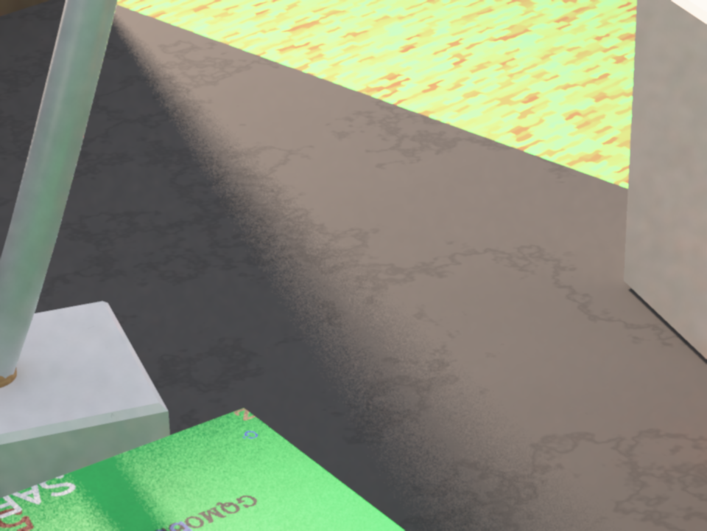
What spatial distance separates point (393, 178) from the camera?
2.495 ft

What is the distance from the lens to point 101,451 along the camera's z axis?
56.6 cm

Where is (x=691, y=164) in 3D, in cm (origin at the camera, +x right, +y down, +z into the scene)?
(10.1, -3.0, 62.2)

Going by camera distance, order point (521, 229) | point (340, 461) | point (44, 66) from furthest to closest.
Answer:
point (44, 66), point (521, 229), point (340, 461)

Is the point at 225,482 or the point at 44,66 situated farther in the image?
the point at 44,66

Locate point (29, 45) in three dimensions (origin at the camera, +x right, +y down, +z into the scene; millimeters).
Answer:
(-138, -94, 888)

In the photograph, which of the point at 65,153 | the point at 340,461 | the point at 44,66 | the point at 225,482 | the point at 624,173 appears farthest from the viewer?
the point at 624,173

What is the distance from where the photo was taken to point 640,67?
643 mm

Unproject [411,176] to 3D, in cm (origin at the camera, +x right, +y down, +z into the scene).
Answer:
(2.1, -3.2, 76.2)

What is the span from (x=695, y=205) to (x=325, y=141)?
0.204 metres

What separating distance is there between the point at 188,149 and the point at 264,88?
0.215 feet

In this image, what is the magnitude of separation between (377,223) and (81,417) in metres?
0.193

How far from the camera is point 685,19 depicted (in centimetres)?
61.0

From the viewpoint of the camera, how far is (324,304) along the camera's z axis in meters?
0.675

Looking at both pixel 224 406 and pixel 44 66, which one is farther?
pixel 44 66

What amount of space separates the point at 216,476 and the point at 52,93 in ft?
0.358

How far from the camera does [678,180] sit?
24.88 inches

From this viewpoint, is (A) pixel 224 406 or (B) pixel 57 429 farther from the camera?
(A) pixel 224 406

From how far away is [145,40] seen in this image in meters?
0.891

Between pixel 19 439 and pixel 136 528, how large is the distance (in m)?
0.075

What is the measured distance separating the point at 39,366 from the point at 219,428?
7.8cm

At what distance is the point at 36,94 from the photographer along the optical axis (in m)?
0.839

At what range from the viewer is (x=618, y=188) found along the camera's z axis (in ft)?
2.460
